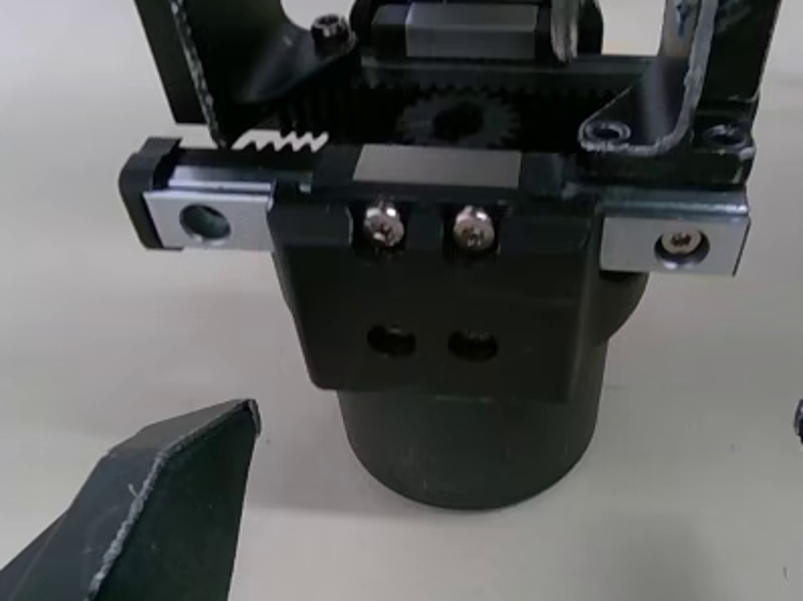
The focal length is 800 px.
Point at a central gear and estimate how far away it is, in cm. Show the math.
Position in the image: (442, 117)
Endpoints: (398, 121), (517, 121)
Span in pixels = 517 - 398 = 119 px
Physical span ≈ 1.5 cm
Distance = focal length × physical span / span in pixels = 800 × 1.5 / 119 = 10.1 cm
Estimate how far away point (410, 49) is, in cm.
10.3
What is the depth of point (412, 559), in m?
0.123
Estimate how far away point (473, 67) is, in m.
0.100
